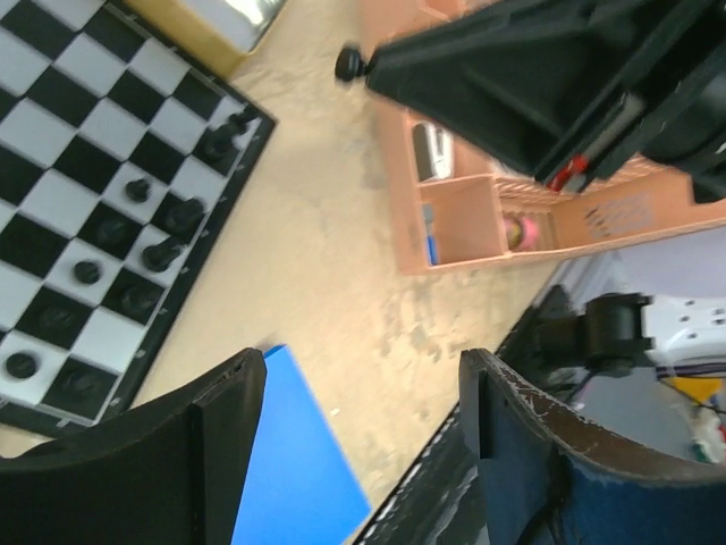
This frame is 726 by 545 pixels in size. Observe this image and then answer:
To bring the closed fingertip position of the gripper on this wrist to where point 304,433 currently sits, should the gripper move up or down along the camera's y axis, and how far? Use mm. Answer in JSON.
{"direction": "down", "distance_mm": 99}

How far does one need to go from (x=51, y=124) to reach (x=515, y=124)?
283 mm

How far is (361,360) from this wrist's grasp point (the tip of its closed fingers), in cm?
30.5

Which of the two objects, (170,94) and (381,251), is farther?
(381,251)

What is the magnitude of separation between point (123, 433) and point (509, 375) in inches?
3.22

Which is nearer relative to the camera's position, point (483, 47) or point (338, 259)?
point (483, 47)

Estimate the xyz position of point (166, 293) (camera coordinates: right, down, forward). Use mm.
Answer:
(-133, 14, 339)

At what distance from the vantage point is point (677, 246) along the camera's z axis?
0.72 m

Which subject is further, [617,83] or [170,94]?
[170,94]

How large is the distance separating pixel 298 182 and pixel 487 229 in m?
0.19

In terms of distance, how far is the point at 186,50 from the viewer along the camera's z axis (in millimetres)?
380

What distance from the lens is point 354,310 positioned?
1.490 feet

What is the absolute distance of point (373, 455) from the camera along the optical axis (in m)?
0.44

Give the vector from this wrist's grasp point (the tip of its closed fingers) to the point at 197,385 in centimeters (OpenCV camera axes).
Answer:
(-3.8, -0.1, -3.8)

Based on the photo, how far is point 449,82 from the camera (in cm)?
19.0

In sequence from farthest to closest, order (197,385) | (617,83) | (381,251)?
1. (381,251)
2. (617,83)
3. (197,385)

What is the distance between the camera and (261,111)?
0.41 m

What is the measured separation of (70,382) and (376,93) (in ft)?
0.80

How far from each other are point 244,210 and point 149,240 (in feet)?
0.28

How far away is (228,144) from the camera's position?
0.38 meters

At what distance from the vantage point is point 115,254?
0.32 m

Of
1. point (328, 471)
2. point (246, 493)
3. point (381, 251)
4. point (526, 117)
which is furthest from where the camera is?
point (381, 251)

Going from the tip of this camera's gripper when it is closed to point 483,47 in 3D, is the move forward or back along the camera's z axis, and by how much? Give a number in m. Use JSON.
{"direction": "forward", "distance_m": 0.029}

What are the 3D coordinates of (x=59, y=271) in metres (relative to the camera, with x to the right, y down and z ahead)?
(-0.182, 0.000, 0.302)

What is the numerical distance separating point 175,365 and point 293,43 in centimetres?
31.1

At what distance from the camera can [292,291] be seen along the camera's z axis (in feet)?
1.37

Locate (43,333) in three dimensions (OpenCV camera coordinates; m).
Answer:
(-0.185, 0.035, 0.292)
